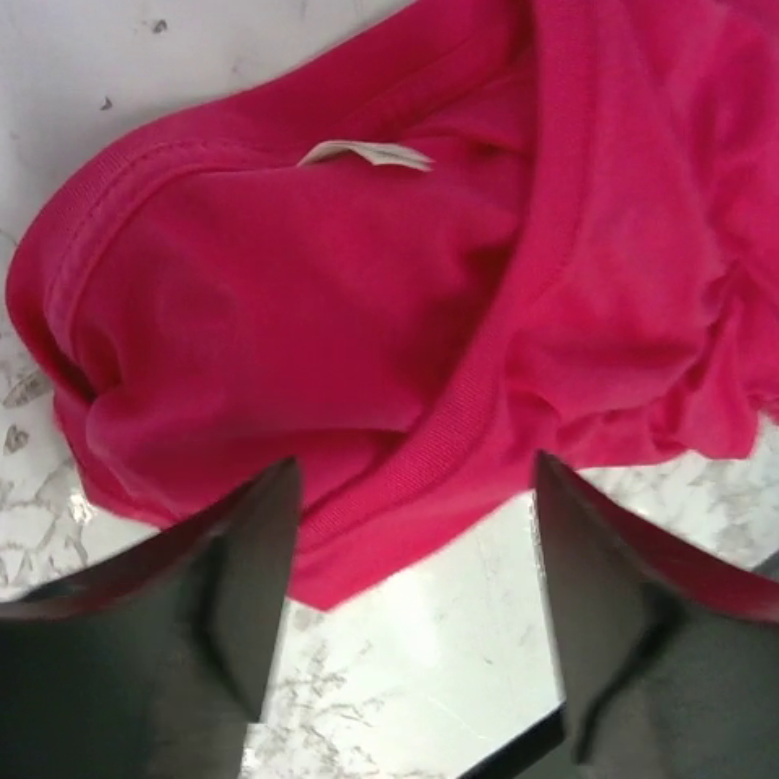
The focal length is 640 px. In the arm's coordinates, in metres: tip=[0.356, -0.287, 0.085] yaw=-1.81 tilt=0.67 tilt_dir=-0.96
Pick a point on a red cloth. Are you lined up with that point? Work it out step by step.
Red cloth: at (599, 288)
Where the gripper would land if lowered straight down: (374, 434)
Error right in the picture: about 0.077 m
Error up in the picture: about 0.029 m
Picture right, in the arm's axes = (cos(yaw), sin(yaw)) = (cos(-1.81), sin(-1.81)) = (-0.237, -0.972)
Picture up, in the arm's axes = (-sin(yaw), cos(yaw)) = (0.972, -0.237)
Move = error right * picture right + error up * picture up = 0.077 * (-0.237, -0.972) + 0.029 * (0.972, -0.237) = (0.010, -0.082) m
Target = tip + move = (0.356, -0.287) + (0.010, -0.082) = (0.366, -0.369) m
Distance to move = sqrt(0.010^2 + (-0.082)^2) = 0.083 m
Lined up (within 0.02 m)? 0.083 >= 0.02, so no
